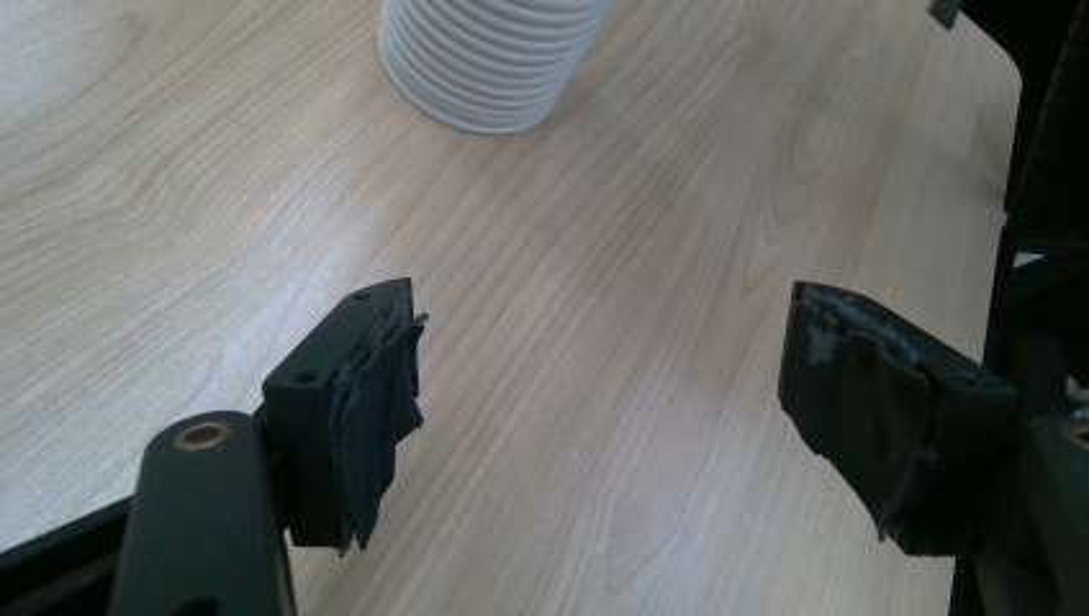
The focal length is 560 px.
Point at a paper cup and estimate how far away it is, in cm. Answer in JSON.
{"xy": [481, 57], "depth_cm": 17.5}
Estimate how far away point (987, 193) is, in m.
0.329
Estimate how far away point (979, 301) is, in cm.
28.7
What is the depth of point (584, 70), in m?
0.240
